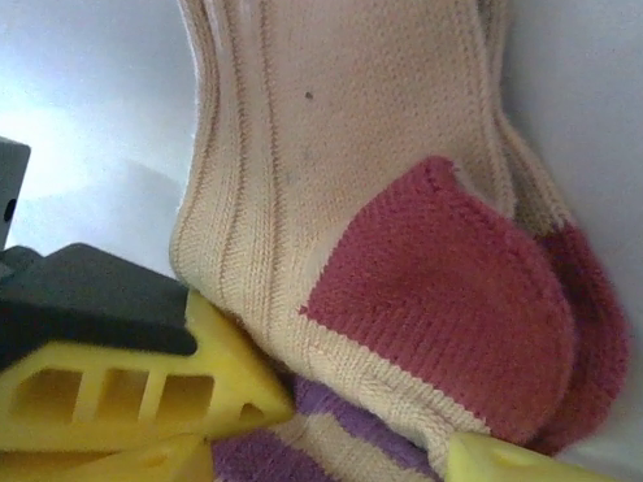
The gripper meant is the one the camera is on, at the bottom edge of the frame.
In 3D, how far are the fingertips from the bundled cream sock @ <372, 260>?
The gap between the jaw tips and the bundled cream sock @ <372, 260> is about 0.038 metres.
